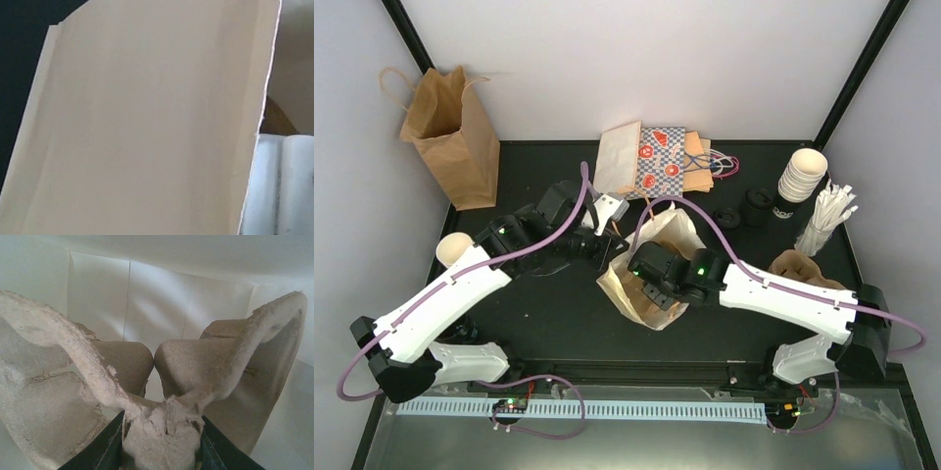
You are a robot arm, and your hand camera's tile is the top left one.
[request] what is distance of point (26,39) to the camera
Tell me briefly.
[reply] Depth: 40.2 centimeters.
[request] Check whether the distance from the camera to the cream paper bag @ (147,137) exceeds 8 centimeters.
[reply] Yes.
[request] Report the depth value at point (132,204). Tell me briefly.
[reply] Estimated at 17.0 centimeters.
